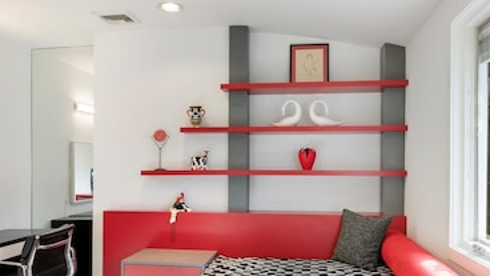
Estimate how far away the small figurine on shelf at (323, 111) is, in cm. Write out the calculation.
Opposite edges: (311, 121), (342, 121)
Real size ≈ 24.9 cm
Size in the image = 342 − 311 = 31 px
Focal length ≈ 420 px
Distance from the camera = focal length × real size / size in the image = 420 × 24.9 / 31 = 337.4 cm
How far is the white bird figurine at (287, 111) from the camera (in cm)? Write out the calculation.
Opposite edges: (273, 122), (298, 122)
Real size ≈ 19.9 cm
Size in the image = 298 − 273 = 25 px
Distance from the camera = focal length × real size / size in the image = 420 × 19.9 / 25 = 334.3 cm
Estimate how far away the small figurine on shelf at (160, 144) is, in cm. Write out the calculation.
Opposite edges: (160, 128), (160, 170)
Real size ≈ 35.8 cm
Size in the image = 170 − 128 = 42 px
Distance from the camera = focal length × real size / size in the image = 420 × 35.8 / 42 = 358.0 cm
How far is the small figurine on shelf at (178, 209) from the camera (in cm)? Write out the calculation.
Opposite edges: (169, 223), (190, 207)
Real size ≈ 21.5 cm
Size in the image = √((190 − 169)² + (223 − 207)²) = 26 px
Distance from the camera = focal length × real size / size in the image = 420 × 21.5 / 26 = 347.3 cm
